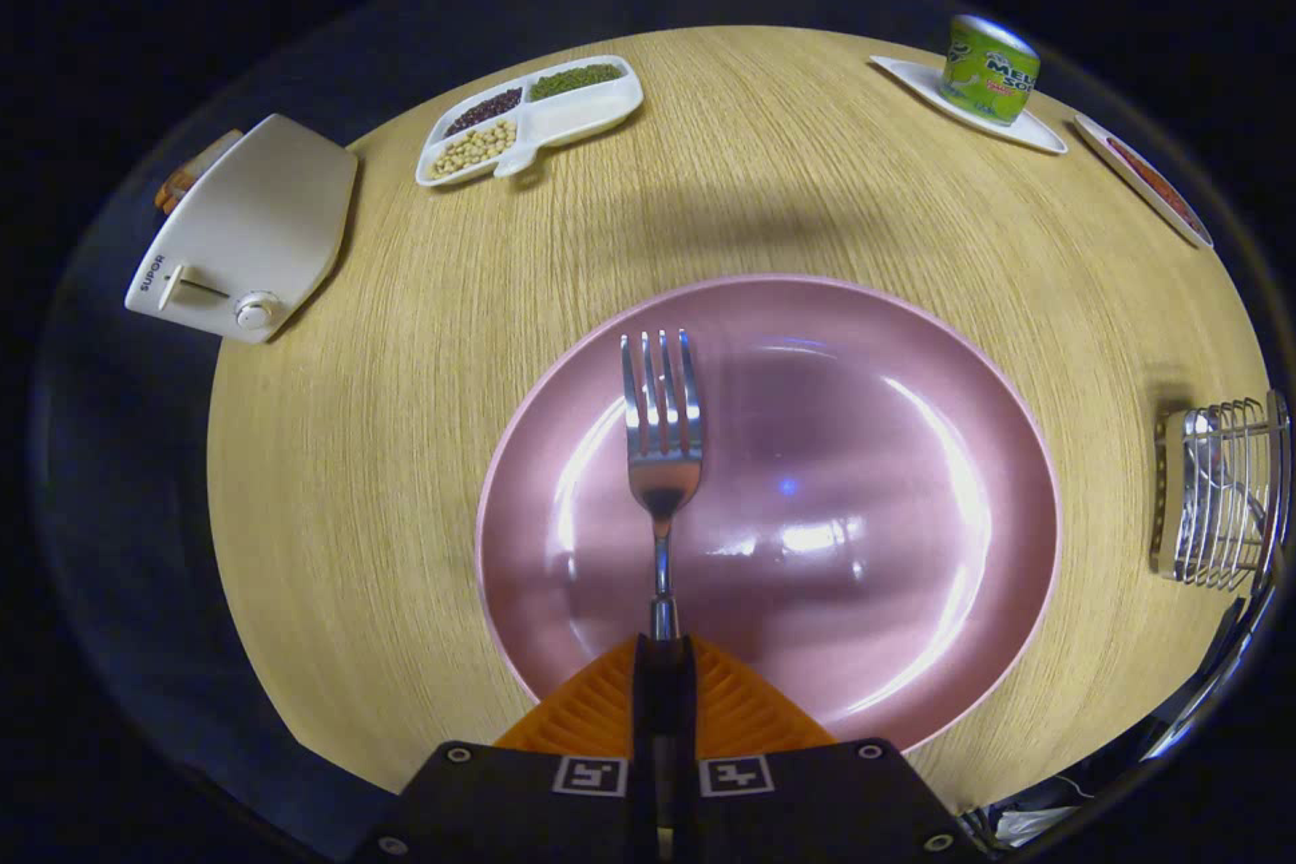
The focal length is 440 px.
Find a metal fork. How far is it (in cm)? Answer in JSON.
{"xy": [664, 451], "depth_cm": 14.4}
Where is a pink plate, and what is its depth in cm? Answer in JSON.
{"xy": [866, 527], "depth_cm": 14.4}
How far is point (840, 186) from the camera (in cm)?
15.4
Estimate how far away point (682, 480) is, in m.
0.143
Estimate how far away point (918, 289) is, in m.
0.147
